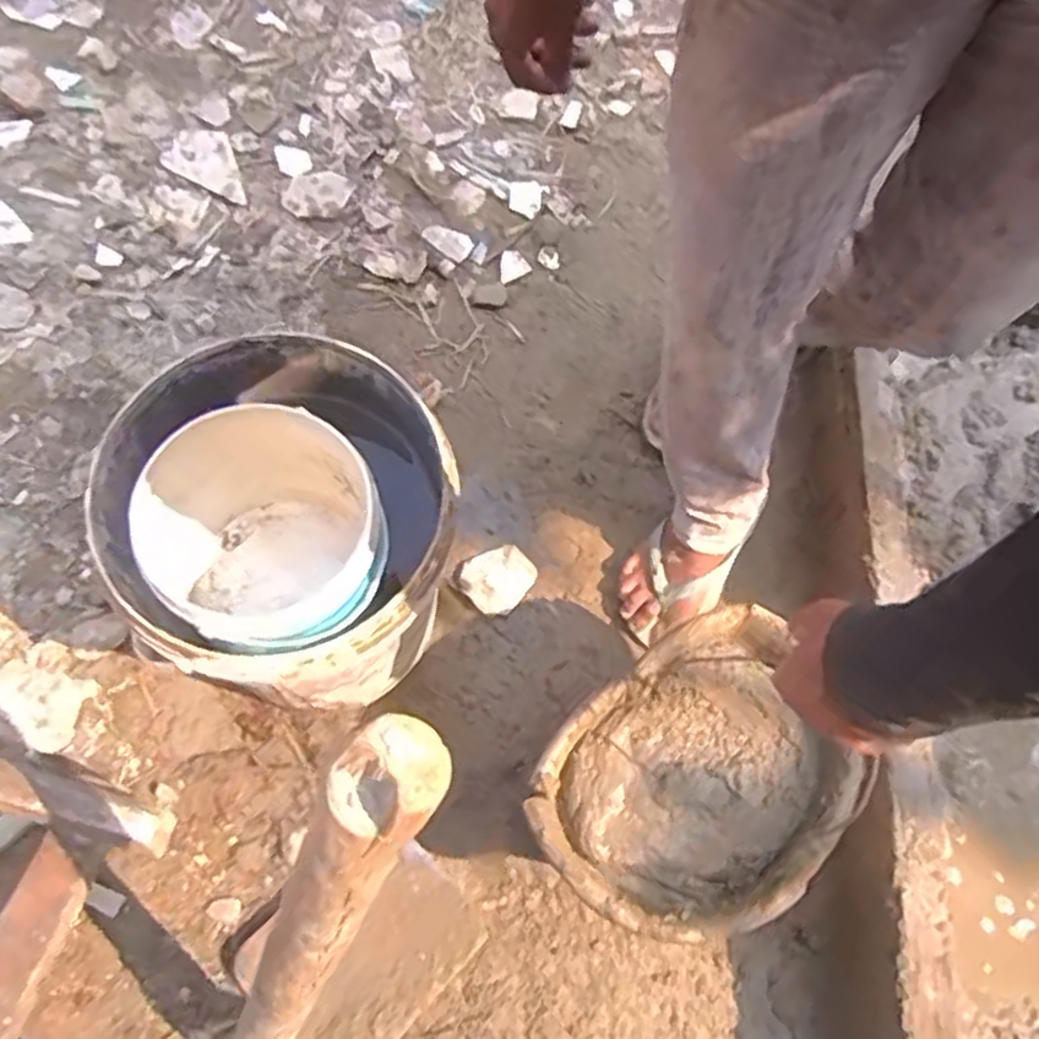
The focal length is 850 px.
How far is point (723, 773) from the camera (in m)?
0.752
